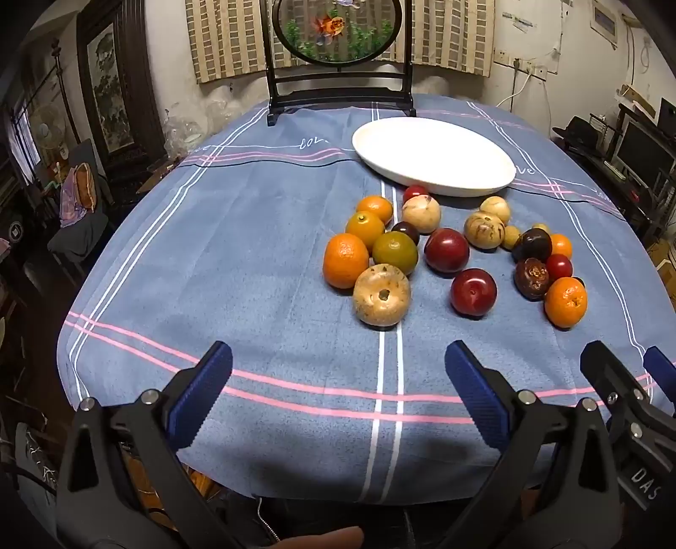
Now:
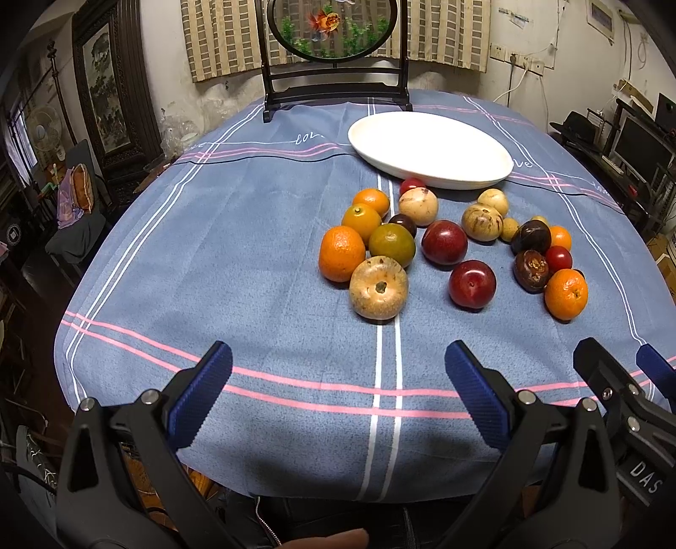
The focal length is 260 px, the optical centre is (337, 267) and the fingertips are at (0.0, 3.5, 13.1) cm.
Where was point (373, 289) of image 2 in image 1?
[376, 296]
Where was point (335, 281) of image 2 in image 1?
[339, 287]
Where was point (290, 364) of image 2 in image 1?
[294, 368]
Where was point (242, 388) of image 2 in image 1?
[247, 392]
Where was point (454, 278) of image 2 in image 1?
[456, 286]
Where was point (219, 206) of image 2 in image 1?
[223, 210]
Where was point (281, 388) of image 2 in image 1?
[285, 392]
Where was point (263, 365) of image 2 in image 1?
[268, 370]
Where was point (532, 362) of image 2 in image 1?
[531, 370]
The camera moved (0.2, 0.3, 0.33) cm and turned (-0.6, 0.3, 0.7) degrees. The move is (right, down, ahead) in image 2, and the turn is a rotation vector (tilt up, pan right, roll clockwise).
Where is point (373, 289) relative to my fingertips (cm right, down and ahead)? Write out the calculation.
Match in image 1: (376, 296)
Lens distortion: small
Corrected for the turn = (376, 296) rotated by (0.6, -0.3, -0.7) degrees = (375, 293)
Parallax in y = 293 − 289 = 4 px, too small to triangulate
Depth by eye ≈ 18.1 cm
Right of the camera = (x − centre x) × depth / focal length = (373 − 337) × 18.1 / 260 = 2.5 cm
Down from the camera = (y − centre y) × depth / focal length = (289 − 267) × 18.1 / 260 = 1.5 cm
Offset = (right, down, depth) − fingertips = (2.5, 1.5, 18.1) − (0.0, 3.5, 13.1) = (2.5, -2.0, 5.0) cm
Between the fingers? no
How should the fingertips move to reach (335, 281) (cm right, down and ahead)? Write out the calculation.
Match in image 1: (339, 287)
Lens distortion: small
Corrected for the turn = (339, 287) rotated by (0.6, -0.3, -0.7) degrees = (338, 284)
Parallax in x = 338 − 335 = 3 px, too small to triangulate
Depth by eye ≈ 20.5 cm
Right of the camera = (x − centre x) × depth / focal length = (335 − 337) × 20.5 / 260 = -0.2 cm
Down from the camera = (y − centre y) × depth / focal length = (281 − 267) × 20.5 / 260 = 1.1 cm
Offset = (right, down, depth) − fingertips = (-0.2, 1.1, 20.5) − (0.0, 3.5, 13.1) = (-0.2, -2.4, 7.4) cm
Between the fingers? no
